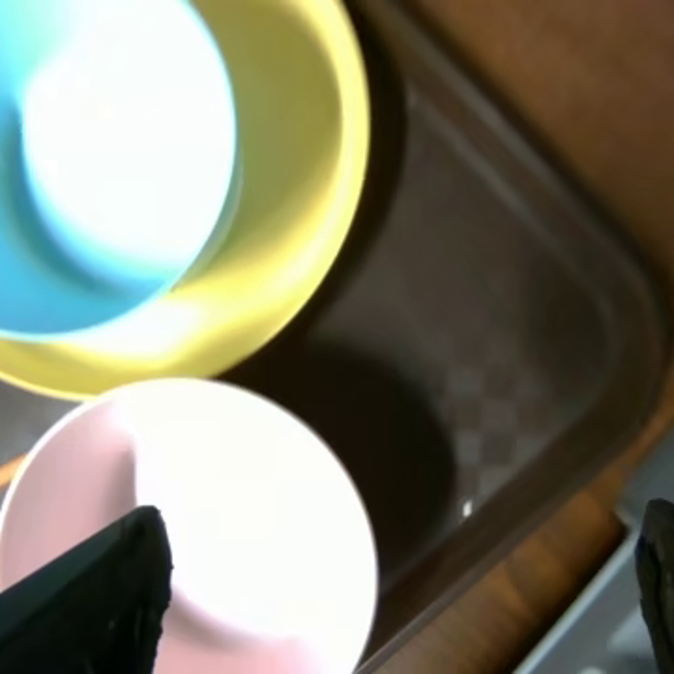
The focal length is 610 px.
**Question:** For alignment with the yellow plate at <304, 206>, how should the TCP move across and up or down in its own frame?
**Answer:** 1.3 inches left, 0.9 inches up

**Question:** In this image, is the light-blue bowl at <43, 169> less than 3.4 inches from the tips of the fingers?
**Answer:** no

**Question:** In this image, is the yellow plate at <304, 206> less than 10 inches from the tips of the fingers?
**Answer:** yes

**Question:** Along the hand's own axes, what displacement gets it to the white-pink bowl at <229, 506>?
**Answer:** 2.4 inches left, 3.3 inches down, 4.3 inches forward

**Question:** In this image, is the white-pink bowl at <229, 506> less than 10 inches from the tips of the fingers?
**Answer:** yes

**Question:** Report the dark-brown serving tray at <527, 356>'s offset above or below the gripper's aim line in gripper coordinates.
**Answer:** 1.2 inches down

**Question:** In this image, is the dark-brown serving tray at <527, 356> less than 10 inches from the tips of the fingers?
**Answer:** yes

